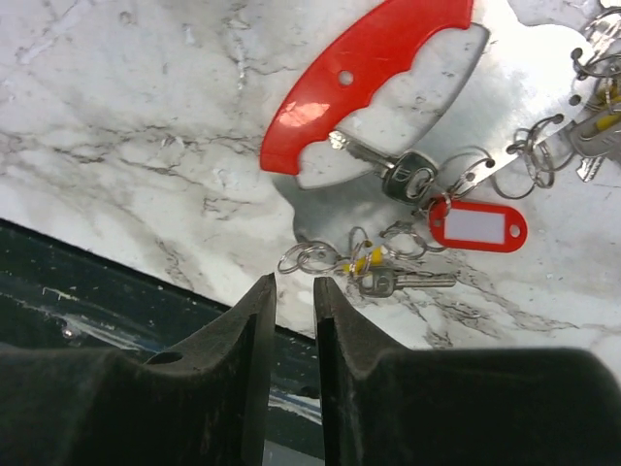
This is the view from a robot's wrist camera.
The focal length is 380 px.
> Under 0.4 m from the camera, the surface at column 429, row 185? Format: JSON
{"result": true}
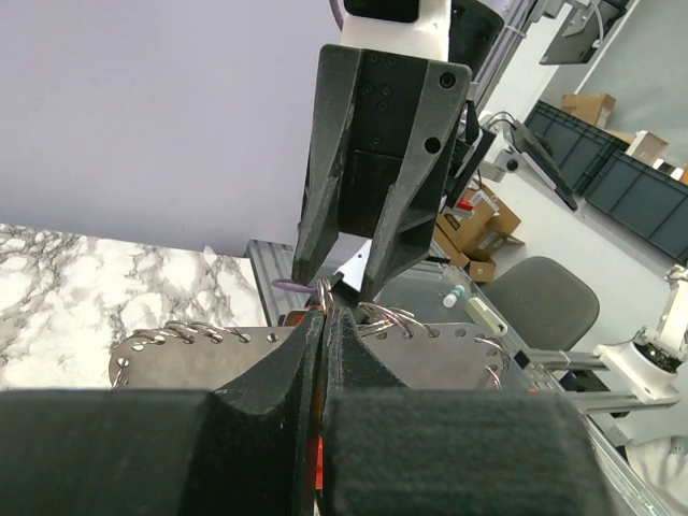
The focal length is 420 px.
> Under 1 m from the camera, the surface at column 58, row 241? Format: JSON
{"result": true}
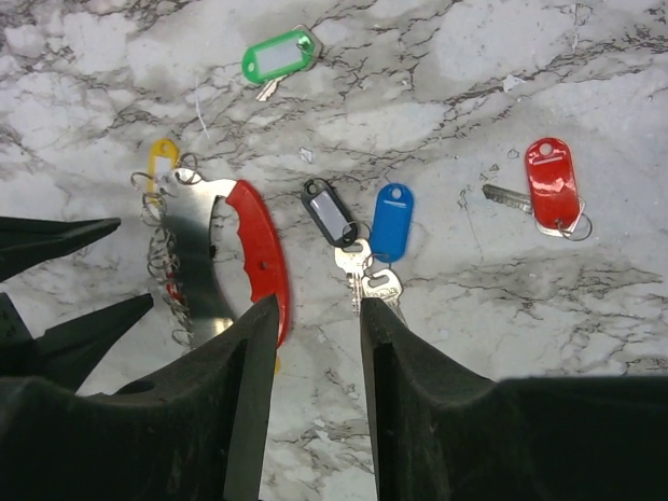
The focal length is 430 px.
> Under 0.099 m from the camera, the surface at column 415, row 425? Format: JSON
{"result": true}
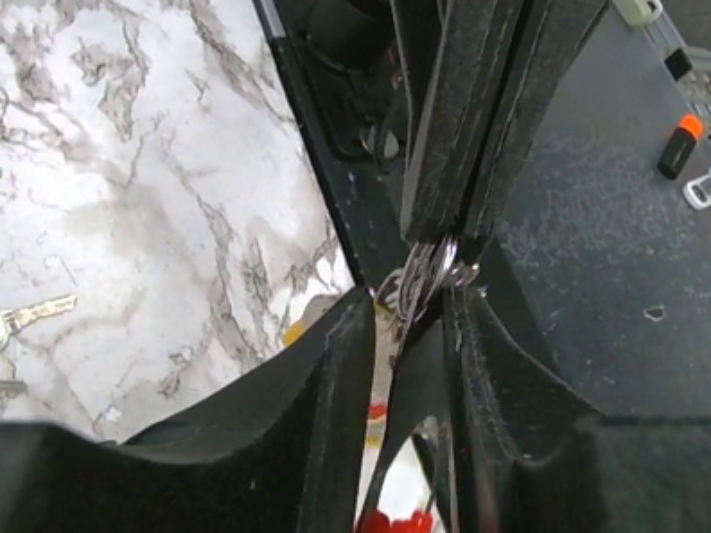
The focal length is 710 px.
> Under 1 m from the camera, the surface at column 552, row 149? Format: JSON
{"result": true}
